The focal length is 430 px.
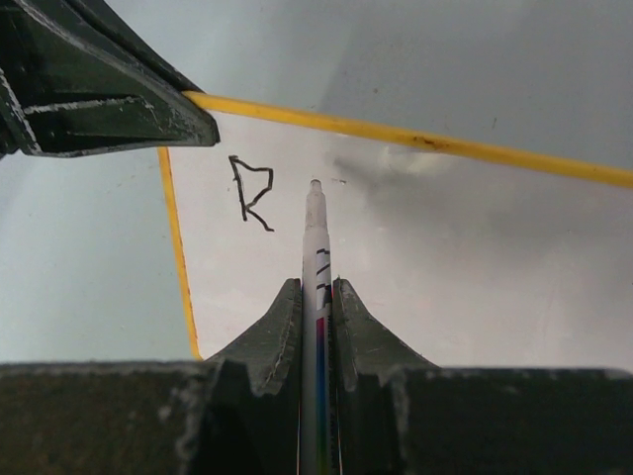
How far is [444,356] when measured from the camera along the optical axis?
0.257 m

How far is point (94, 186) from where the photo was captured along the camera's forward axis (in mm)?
396

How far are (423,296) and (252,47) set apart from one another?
306 mm

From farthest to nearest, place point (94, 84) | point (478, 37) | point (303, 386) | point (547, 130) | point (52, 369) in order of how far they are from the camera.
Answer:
point (478, 37), point (547, 130), point (94, 84), point (303, 386), point (52, 369)

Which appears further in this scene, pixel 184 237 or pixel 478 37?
pixel 478 37

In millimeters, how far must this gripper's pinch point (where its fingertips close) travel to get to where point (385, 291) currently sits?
100

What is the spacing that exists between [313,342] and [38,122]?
0.565 feet

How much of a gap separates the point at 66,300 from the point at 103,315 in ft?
0.128

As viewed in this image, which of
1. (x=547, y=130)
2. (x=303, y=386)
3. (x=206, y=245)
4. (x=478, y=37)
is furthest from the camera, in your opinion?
(x=478, y=37)

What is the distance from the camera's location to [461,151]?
18.0cm

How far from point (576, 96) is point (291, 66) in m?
0.255

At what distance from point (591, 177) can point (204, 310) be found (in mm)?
233

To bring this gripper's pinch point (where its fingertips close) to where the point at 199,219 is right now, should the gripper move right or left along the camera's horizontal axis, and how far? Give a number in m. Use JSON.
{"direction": "left", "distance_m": 0.068}

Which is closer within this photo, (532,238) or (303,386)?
(303,386)

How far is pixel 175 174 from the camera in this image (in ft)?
0.755

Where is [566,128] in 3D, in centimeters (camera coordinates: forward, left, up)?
(35.7, -21.2, 9.3)

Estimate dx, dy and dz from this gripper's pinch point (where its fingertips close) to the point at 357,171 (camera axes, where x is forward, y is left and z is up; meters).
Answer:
(0.052, -0.018, 0.049)

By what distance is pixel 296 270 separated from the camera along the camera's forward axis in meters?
0.248

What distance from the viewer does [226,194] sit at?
230 mm

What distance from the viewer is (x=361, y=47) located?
0.399 metres

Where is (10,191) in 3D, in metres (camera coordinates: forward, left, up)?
(0.407, 0.294, 0.044)

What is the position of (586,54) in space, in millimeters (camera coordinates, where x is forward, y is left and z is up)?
(370, -238, 161)

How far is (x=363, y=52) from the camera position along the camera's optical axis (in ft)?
1.305

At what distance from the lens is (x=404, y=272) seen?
23.0 cm

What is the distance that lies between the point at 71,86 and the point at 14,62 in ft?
0.072

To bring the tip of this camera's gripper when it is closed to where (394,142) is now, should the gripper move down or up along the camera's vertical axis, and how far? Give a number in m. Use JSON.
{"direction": "up", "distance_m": 0.060}

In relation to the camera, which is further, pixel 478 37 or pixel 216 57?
pixel 216 57
